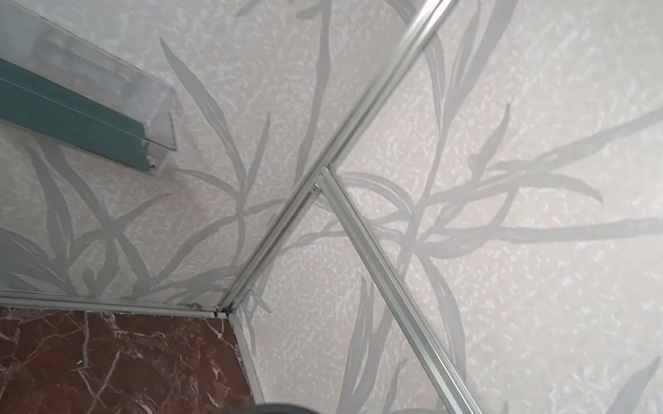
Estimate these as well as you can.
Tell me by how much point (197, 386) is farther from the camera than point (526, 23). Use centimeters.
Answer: 13.6
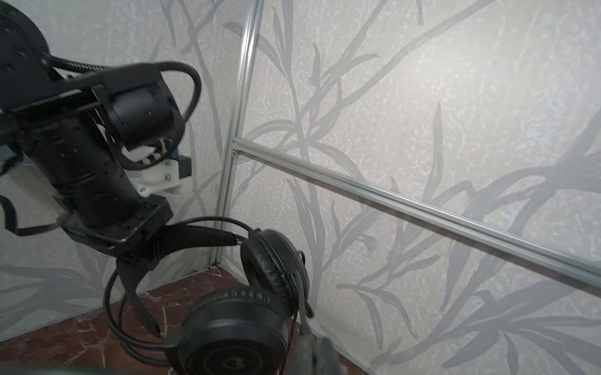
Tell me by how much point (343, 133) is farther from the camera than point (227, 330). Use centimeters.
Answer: 46.3
